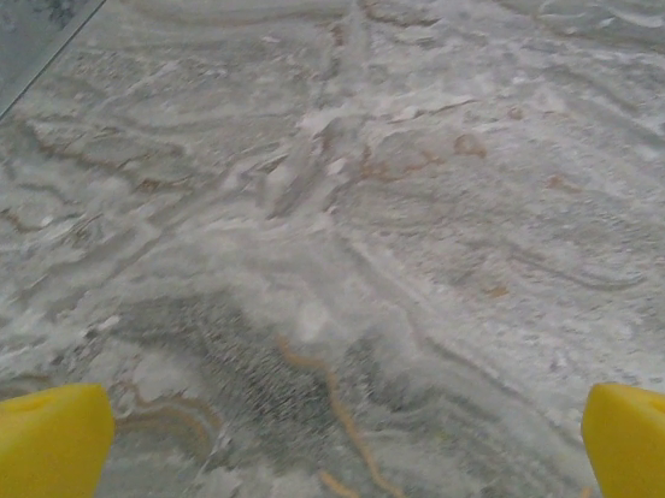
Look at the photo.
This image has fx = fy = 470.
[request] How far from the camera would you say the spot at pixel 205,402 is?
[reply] 15.1 cm
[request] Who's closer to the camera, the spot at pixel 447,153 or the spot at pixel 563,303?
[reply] the spot at pixel 563,303
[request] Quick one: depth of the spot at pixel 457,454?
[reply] 13.9 cm
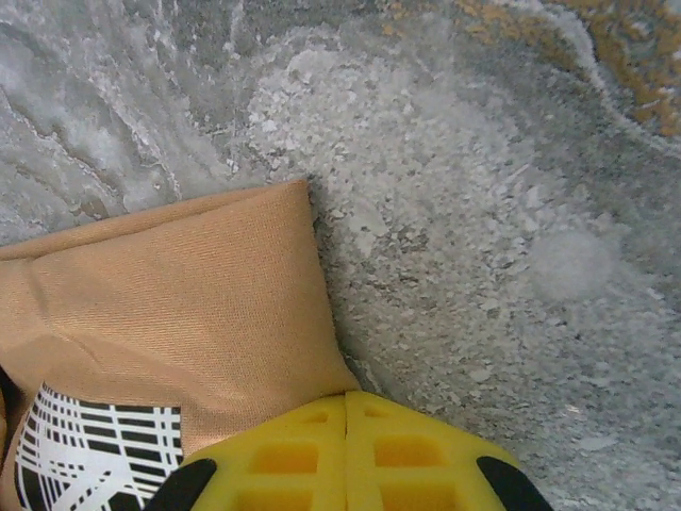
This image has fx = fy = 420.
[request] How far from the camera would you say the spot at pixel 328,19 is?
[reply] 7.0 cm
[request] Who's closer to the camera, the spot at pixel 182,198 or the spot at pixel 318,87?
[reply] the spot at pixel 318,87
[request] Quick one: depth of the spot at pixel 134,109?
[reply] 9.4 cm
